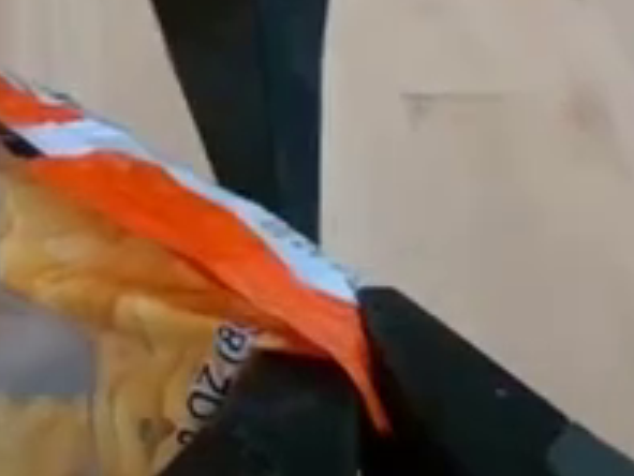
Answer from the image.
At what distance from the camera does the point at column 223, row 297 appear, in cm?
Estimated at 9.7 centimetres.

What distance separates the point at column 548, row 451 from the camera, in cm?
Its depth is about 7.2 centimetres.

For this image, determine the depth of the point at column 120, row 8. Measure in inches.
Roughly 12.7 inches from the viewpoint.

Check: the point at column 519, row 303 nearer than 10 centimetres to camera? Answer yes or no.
No.

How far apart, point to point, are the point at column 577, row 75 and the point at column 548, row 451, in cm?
Just about 30.9 centimetres.

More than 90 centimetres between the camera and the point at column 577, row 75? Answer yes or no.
No.

